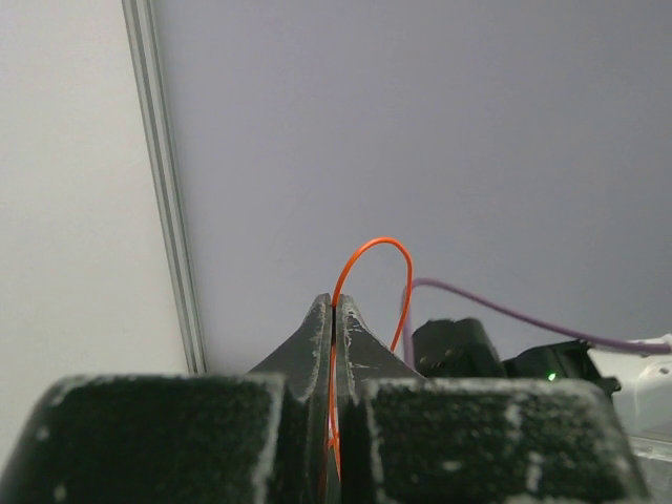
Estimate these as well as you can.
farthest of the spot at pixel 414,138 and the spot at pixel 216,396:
the spot at pixel 414,138
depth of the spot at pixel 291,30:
58.5 cm
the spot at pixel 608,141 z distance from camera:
55.7 cm
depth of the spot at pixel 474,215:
63.8 cm
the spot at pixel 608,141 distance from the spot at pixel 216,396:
66.7 cm
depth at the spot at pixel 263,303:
78.6 cm
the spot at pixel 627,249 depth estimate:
61.5 cm
